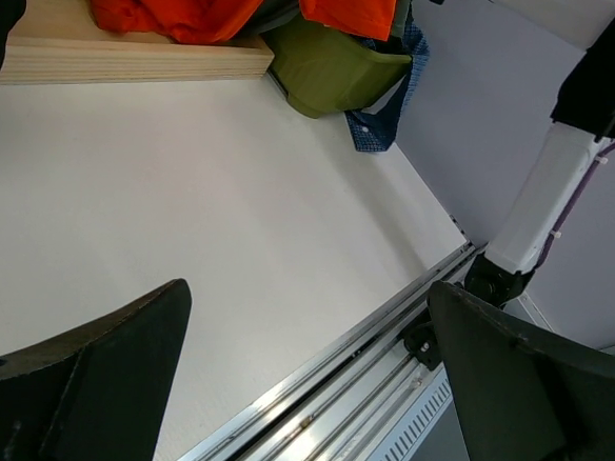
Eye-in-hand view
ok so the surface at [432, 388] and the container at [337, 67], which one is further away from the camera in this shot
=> the container at [337, 67]
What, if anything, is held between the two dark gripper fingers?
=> The gripper fingers are not holding anything.
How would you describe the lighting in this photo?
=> Dim and somewhat shadowy
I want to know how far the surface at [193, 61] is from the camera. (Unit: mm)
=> 590 millimeters
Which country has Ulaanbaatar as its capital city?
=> Ulaanbaatar is the capital of Mongolia.
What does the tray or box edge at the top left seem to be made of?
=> It seems to be made of pale wood.
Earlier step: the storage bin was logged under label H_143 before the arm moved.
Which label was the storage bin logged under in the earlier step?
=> The storage bin was logged under label H_143.
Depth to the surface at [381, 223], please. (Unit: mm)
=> 701 millimeters
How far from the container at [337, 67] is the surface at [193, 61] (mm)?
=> 221 millimeters
